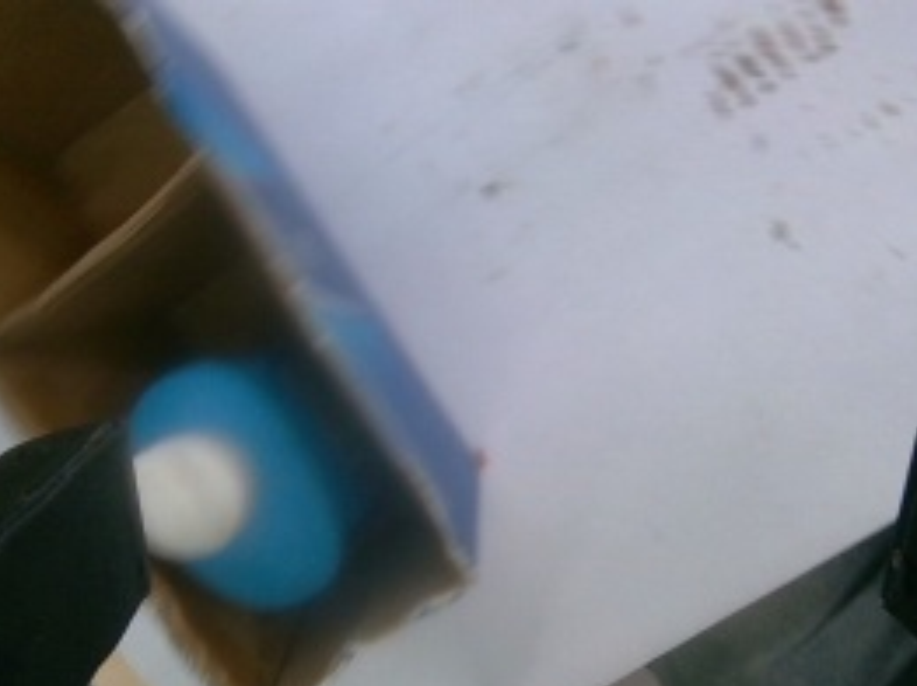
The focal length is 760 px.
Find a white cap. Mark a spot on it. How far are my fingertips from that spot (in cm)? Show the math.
Where the fingertips would meet: pixel (503, 470), depth ≈ 11.4 cm
White cap: pixel (194, 477), depth ≈ 20.1 cm
Ahead = object depth - fingertip depth = 20.1 - 11.4 = 8.7 cm
Right of the fingertips ≈ -7.4 cm
Down from the fingertips ≈ 0.8 cm
Total distance = sqrt(ahead^2 + right^2 + down^2) = sqrt(8.7^2 + (-7.4)^2 + 0.8^2) = 11.4 cm
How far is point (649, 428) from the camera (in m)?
0.390
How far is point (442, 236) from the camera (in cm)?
37.8
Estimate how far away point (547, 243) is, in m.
0.377
